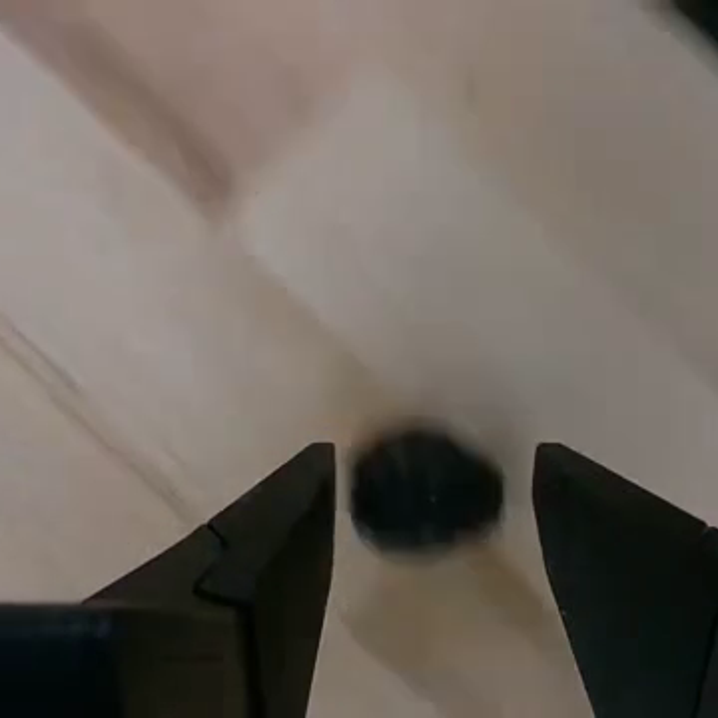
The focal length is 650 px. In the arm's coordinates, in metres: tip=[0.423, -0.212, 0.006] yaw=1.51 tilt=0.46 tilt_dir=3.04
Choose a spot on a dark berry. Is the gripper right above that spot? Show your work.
Dark berry: pixel (425, 489)
Going straight down, the gripper lands at: (445, 476)
Offset right in the image ~ -0.004 m
Offset up in the image ~ -0.002 m
Image right, in the arm's axes = (cos(yaw), sin(yaw)) = (cos(1.51), sin(1.51)) = (0.061, 0.998)
Image up, in the arm's axes = (-sin(yaw), cos(yaw)) = (-0.998, 0.061)
Move = offset right * image right + offset up * image up = -0.004 * (0.061, 0.998) + (-0.002) * (-0.998, 0.061) = (0.002, -0.004) m
Target = tip + move = (0.423, -0.212) + (0.002, -0.004) = (0.425, -0.216) m
Distance to move = sqrt(0.002**2 + (-0.004)**2) = 0.004 m
Lined up (within 0.02 m)? 0.004 < 0.02, so yes
